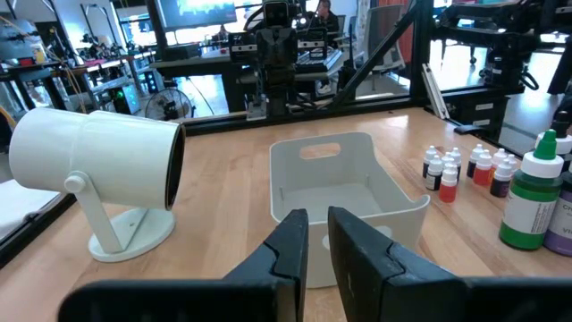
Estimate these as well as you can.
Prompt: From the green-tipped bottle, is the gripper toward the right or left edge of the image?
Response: left

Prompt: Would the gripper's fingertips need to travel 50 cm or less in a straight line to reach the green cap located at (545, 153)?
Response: yes

